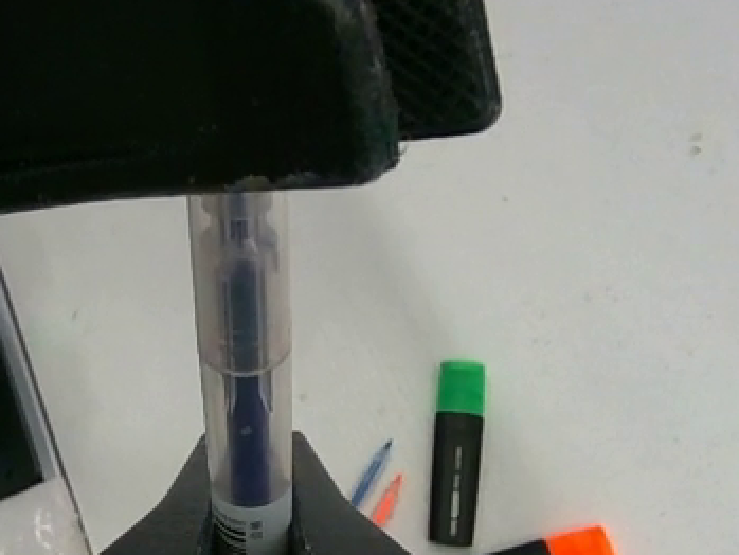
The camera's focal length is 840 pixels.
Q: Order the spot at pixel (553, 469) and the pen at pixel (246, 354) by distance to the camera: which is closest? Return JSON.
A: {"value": "pen at pixel (246, 354)"}
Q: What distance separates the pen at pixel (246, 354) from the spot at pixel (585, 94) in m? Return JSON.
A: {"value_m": 0.561}
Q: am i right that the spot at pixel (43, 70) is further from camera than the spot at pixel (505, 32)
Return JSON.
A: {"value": false}
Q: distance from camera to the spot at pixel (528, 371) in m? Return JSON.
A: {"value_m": 0.507}
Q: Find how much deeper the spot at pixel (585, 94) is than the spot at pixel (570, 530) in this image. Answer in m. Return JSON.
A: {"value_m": 0.143}
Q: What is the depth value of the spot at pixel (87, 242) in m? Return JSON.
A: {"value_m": 0.542}
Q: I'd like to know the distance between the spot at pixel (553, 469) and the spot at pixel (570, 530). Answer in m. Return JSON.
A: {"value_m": 0.035}
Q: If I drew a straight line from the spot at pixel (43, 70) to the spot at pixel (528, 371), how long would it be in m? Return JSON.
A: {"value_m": 0.456}
